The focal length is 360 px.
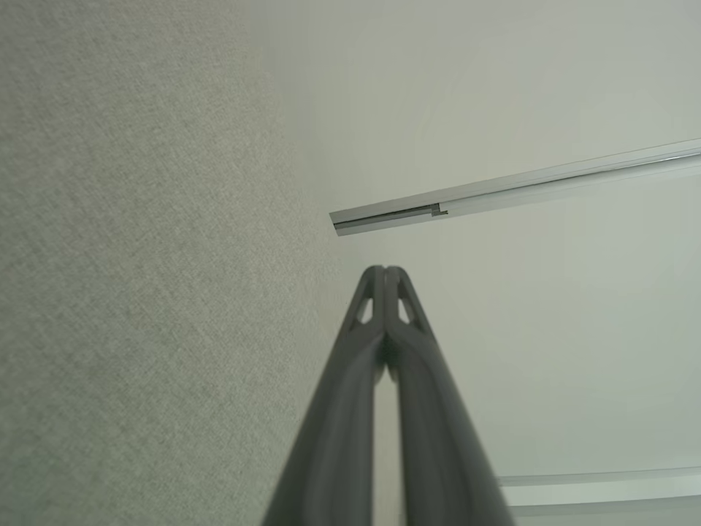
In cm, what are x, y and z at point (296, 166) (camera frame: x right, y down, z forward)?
(-5.7, -10.2, 38.8)

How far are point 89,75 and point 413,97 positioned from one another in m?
0.562

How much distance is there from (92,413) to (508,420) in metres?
1.070

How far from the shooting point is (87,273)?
0.169 meters

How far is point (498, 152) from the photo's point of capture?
658 mm

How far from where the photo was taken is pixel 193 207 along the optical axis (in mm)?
233

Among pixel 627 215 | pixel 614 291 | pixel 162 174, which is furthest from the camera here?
pixel 614 291

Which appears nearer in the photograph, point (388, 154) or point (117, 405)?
point (117, 405)

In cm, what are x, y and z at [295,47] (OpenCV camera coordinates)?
(-10.0, -39.0, 64.8)

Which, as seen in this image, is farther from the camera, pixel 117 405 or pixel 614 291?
pixel 614 291

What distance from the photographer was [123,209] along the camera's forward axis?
0.622 feet

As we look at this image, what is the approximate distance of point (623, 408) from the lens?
2.887ft

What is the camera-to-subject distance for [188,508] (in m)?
0.195

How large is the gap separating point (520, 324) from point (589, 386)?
278 mm

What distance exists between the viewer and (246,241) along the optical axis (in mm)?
275

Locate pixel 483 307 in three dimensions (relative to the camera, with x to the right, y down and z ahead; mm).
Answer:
(316, 108, 833)

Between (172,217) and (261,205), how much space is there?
95 millimetres

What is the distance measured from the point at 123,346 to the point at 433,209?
651mm

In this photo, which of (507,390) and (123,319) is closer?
(123,319)

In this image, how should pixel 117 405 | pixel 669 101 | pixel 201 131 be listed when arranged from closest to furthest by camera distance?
pixel 117 405, pixel 201 131, pixel 669 101

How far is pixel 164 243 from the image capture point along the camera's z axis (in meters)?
0.208

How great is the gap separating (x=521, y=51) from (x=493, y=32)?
2.23 inches

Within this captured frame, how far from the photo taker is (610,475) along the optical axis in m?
1.003
